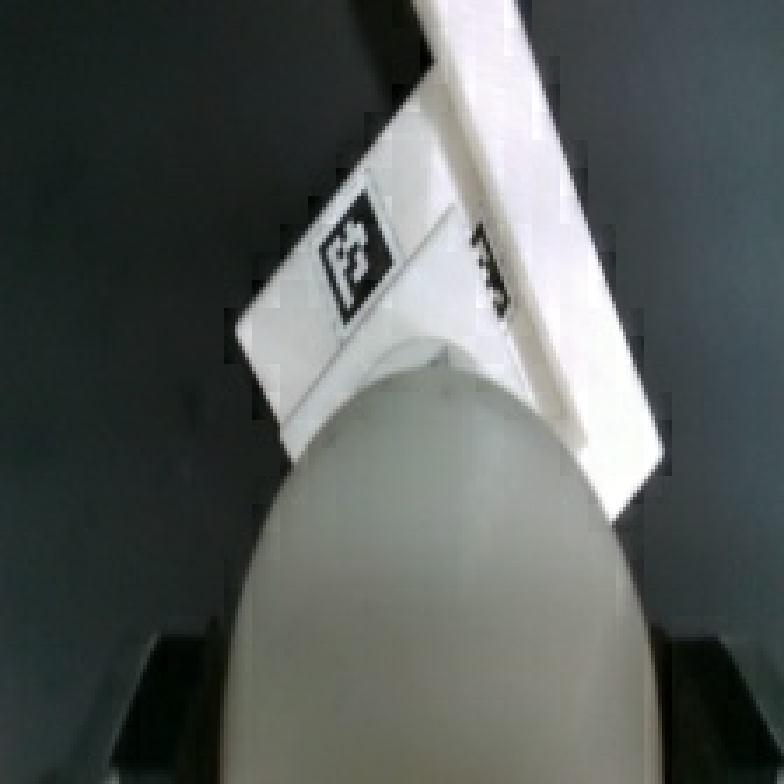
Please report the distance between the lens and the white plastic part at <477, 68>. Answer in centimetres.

About 16.6 centimeters from the camera.

